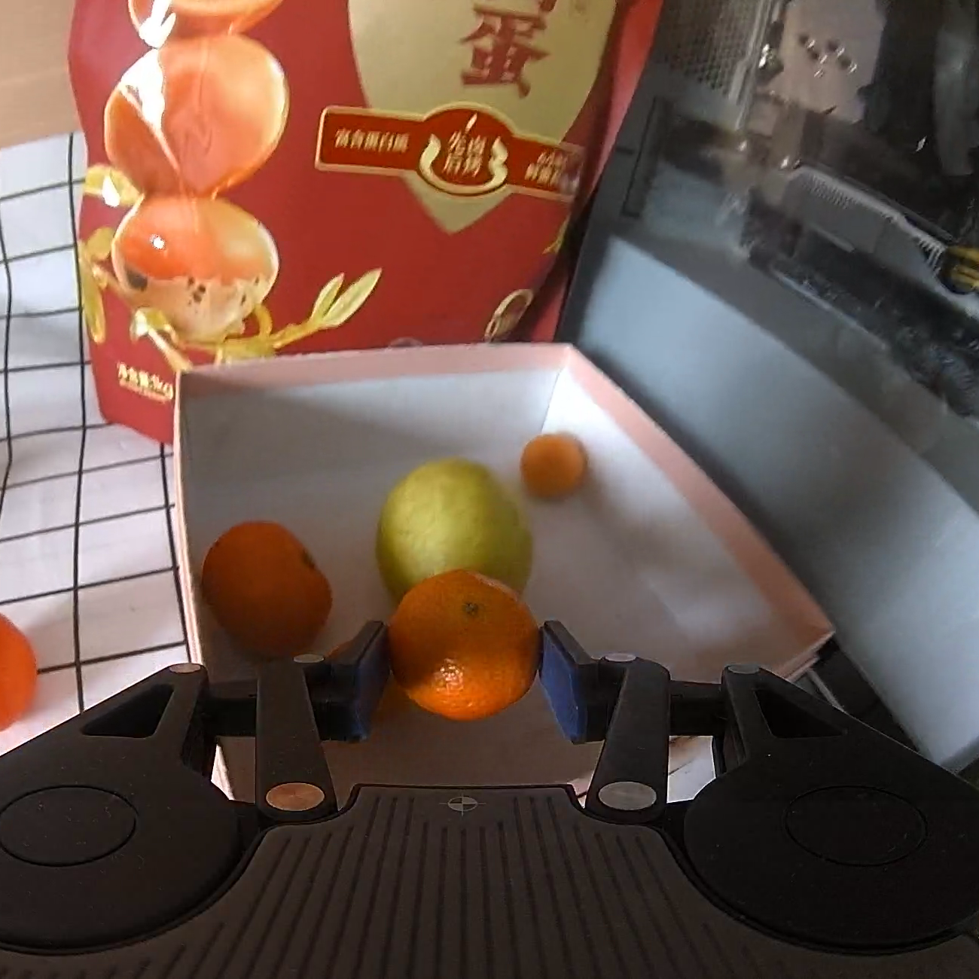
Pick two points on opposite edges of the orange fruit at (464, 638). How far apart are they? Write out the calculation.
Physical size ≈ 3.8 cm
Opposite edges: (464, 571), (464, 720)
Size in the image = 720 − 571 = 149 px
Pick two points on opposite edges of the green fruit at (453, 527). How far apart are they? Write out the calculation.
Physical size ≈ 5.3 cm
Opposite edges: (377, 533), (526, 522)
Size in the image = √((526 − 377)² + (533 − 522)²) = 149 px
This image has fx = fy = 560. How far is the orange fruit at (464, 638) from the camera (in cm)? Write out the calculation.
Depth = focal length × physical size / size in the image = 560 × 3.8 / 149 = 14.3 cm
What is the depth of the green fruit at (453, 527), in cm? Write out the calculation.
Depth = focal length × physical size / size in the image = 560 × 5.3 / 149 = 19.9 cm
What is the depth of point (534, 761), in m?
0.182
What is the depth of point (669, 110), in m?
0.265
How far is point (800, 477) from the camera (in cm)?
21.1
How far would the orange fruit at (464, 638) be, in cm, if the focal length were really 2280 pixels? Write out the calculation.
Depth = focal length × physical size / size in the image = 2280 × 3.8 / 149 = 58.1 cm
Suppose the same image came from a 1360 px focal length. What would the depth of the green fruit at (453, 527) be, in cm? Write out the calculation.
Depth = focal length × physical size / size in the image = 1360 × 5.3 / 149 = 48.4 cm
